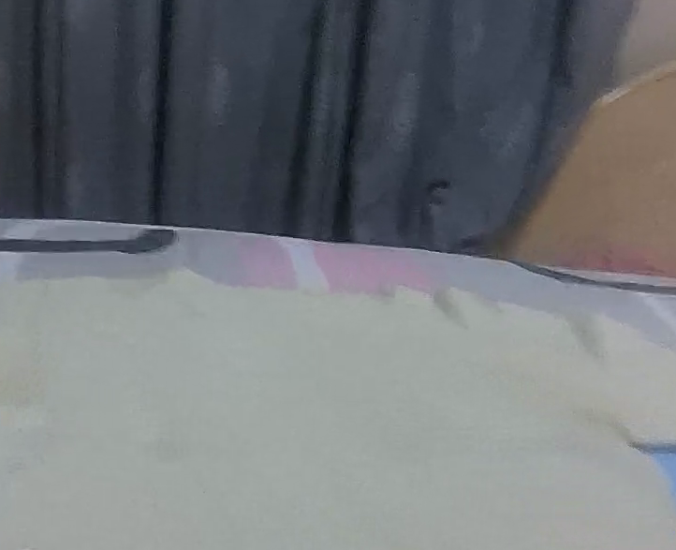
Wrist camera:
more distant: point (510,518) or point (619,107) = point (619,107)
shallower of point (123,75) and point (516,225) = point (123,75)
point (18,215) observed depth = 1.28 m
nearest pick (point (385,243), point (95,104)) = point (95,104)
